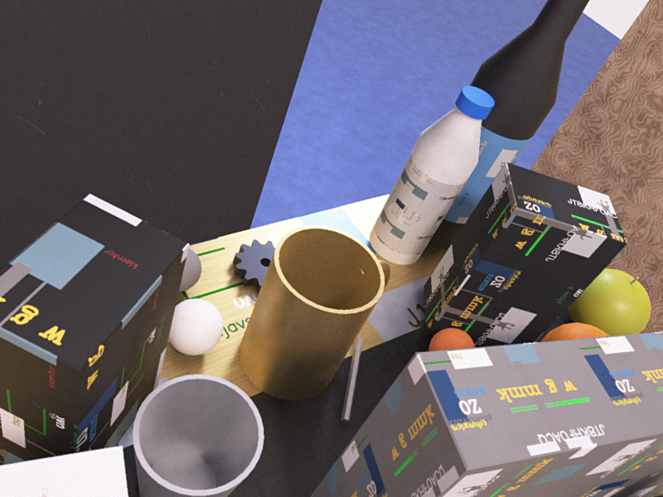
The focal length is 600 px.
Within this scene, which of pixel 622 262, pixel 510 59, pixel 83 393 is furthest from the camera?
pixel 622 262

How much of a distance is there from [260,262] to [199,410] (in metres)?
0.19

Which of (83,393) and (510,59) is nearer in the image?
(83,393)

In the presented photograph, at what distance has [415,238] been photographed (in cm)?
58.9

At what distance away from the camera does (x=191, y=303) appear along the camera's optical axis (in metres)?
0.45

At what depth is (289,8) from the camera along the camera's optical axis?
2.583ft

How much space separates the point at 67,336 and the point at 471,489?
191 millimetres

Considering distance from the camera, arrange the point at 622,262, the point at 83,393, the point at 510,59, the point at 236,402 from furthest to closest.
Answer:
the point at 622,262
the point at 510,59
the point at 236,402
the point at 83,393

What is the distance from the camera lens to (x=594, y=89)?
81.2 cm

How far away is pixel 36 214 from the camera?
796 mm

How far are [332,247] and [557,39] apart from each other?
263mm

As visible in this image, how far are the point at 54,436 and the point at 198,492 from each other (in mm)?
81

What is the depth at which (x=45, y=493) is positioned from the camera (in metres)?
0.22

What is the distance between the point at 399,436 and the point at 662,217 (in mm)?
655

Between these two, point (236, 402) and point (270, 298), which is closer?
point (236, 402)

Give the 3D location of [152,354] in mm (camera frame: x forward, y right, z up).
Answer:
(373, -111, -66)

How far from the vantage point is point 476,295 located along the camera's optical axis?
0.52 m

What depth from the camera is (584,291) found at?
60.1 centimetres

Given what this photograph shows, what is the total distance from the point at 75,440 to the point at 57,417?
0.057 feet

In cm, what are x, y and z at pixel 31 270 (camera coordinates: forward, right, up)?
(28.9, -14.4, -1.1)

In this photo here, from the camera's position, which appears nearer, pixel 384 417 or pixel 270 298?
pixel 384 417

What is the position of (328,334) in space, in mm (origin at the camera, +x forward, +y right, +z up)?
(406, -2, -58)

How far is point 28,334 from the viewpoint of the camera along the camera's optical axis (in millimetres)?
266
